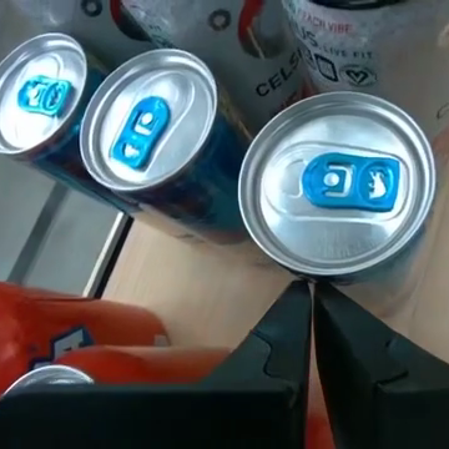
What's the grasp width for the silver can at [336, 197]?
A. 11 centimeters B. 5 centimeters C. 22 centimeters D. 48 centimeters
B. 5 centimeters
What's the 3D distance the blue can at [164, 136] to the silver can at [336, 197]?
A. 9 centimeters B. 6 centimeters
B. 6 centimeters
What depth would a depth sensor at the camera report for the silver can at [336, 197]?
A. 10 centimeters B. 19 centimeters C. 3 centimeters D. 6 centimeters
A. 10 centimeters
